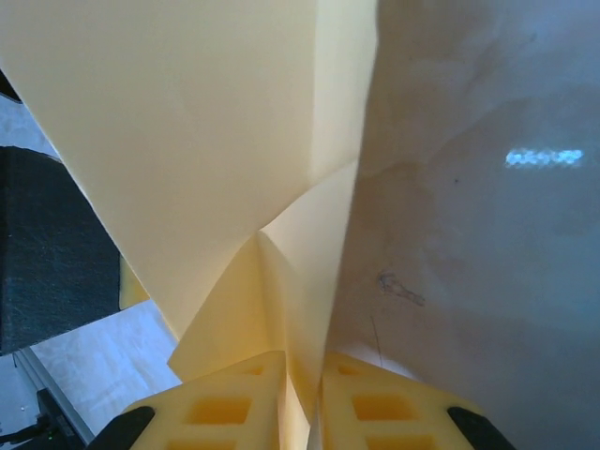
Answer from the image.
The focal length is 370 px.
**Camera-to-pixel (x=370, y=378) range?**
7.4 centimetres.

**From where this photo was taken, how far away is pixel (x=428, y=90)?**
8.1 centimetres.

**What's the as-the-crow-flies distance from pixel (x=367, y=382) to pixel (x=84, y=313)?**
7.7 centimetres.

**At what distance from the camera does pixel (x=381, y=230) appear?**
9.4 centimetres.

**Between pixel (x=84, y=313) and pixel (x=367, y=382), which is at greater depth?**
Pixel (x=84, y=313).

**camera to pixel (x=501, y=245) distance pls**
7.6 centimetres.

